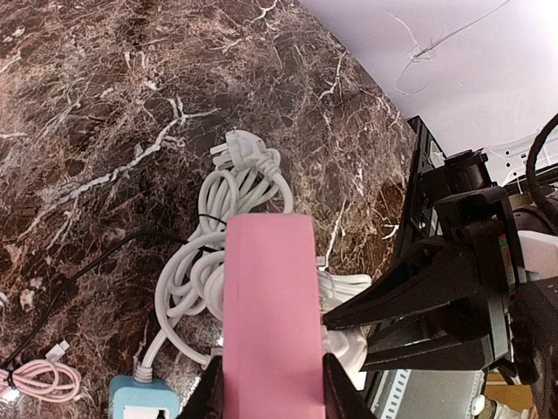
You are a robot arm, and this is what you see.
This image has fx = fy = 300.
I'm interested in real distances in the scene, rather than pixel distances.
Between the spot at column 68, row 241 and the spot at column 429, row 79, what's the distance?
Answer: 698mm
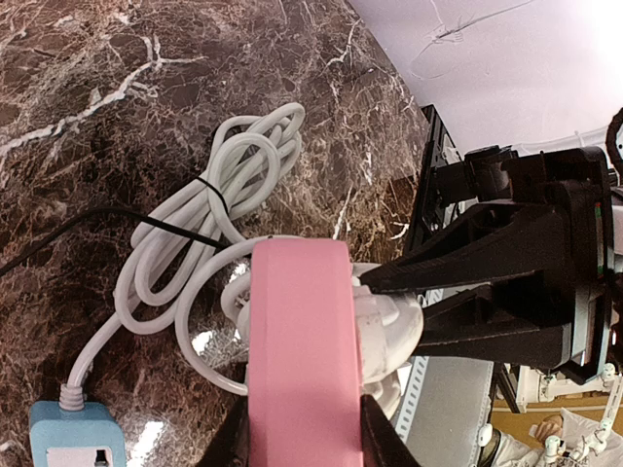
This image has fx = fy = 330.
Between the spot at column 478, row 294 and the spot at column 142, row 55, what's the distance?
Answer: 261mm
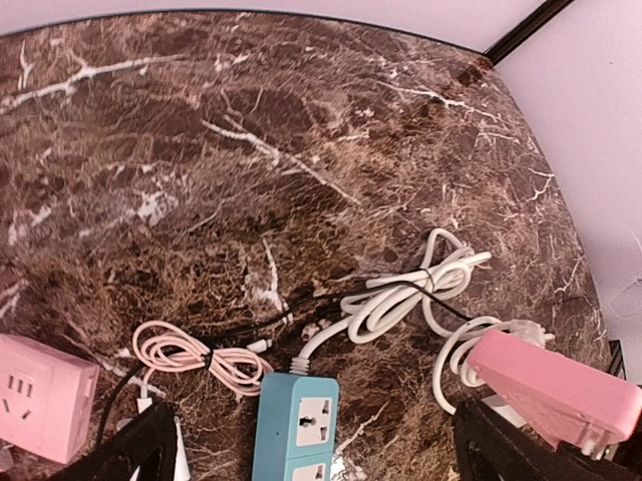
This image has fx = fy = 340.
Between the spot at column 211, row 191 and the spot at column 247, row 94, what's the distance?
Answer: 116mm
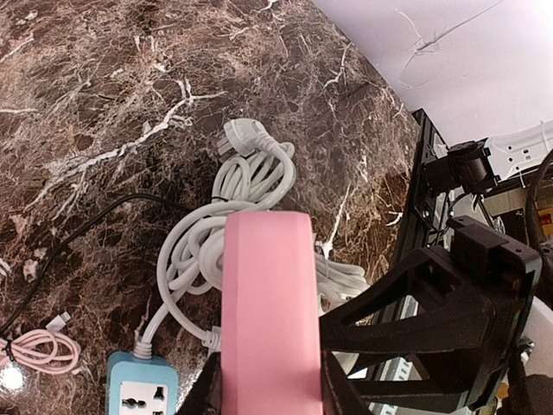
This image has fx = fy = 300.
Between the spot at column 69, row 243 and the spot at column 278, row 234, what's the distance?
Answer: 180mm
